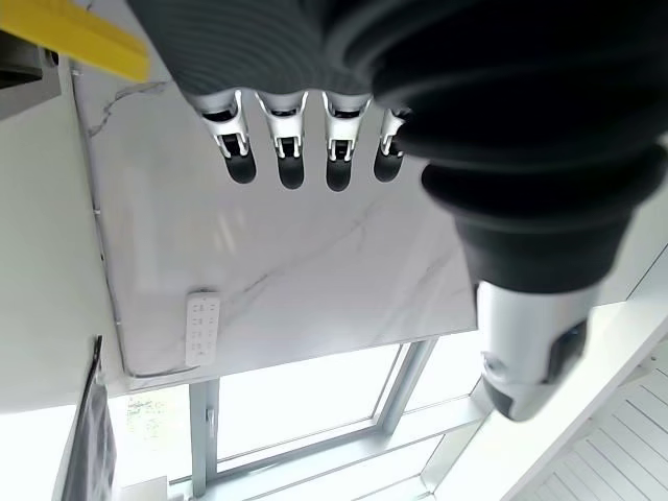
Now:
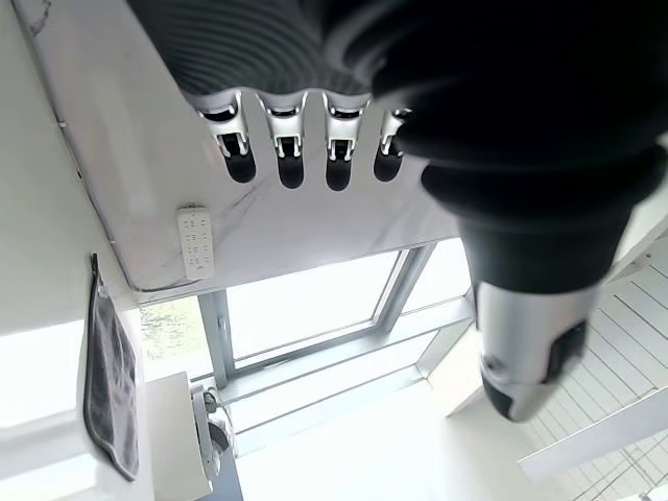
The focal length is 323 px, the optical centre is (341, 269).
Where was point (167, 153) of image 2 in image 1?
[189, 241]
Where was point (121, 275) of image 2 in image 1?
[118, 358]
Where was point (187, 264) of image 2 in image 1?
[188, 349]
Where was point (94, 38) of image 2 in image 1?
[143, 142]
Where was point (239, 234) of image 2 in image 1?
[246, 320]
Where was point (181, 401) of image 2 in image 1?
out of view
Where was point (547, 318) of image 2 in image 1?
on the gripper
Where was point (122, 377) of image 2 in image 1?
[100, 482]
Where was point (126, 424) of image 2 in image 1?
out of view
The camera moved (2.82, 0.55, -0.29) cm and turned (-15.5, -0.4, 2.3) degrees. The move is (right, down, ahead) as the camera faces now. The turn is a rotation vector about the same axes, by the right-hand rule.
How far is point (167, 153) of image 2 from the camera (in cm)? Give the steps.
Match in image 1: (189, 241)
Lens distortion: small
Corrected for the turn = (189, 241) rotated by (15.5, 0.4, -2.3) degrees = (180, 155)
Parallax in x = 180 - 167 = 13 px
Pixels from centre = 180 - 341 = -161 px
Depth = (focal length * move right - pixels from centre * move ahead) / parallax = (323 * 2.82 - (-161) * (-0.29)) / 13 = (910.86 - 46.69) / 13 = 864.17 / 13 = 66.5 cm
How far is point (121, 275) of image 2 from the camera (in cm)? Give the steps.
Match in image 1: (118, 358)
Lens distortion: small
Corrected for the turn = (118, 358) rotated by (15.5, 0.4, -2.3) degrees = (132, 277)
Parallax in x = 132 - 121 = 11 px
Pixels from centre = 132 - 341 = -209 px
Depth = (focal length * move right - pixels from centre * move ahead) / parallax = (323 * 2.82 - (-209) * (-0.29)) / 11 = (910.86 - 60.61) / 11 = 850.25 / 11 = 77.3 cm
